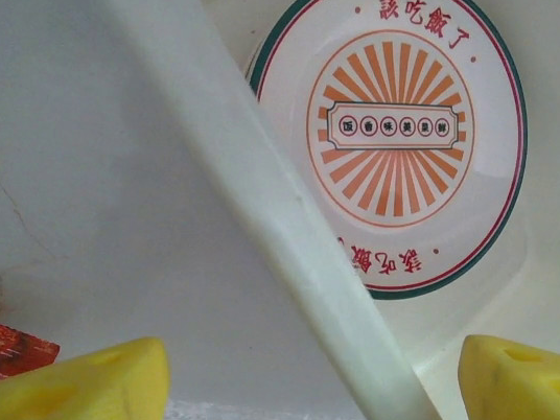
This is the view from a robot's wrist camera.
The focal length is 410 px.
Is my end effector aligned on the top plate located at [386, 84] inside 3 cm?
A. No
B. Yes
A
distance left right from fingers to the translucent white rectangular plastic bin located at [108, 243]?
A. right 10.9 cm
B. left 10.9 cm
B
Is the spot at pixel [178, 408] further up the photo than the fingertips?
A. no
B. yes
A
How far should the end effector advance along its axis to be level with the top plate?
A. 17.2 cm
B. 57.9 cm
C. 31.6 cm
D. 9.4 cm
A
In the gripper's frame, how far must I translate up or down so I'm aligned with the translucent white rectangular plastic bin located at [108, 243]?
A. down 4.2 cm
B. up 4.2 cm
A
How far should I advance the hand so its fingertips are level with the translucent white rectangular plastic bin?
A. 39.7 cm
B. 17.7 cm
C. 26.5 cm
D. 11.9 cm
D
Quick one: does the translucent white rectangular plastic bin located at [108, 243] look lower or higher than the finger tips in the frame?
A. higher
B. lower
A
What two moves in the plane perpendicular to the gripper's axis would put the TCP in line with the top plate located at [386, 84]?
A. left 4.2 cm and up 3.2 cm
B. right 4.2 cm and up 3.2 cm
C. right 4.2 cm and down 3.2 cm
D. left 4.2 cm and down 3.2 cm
B
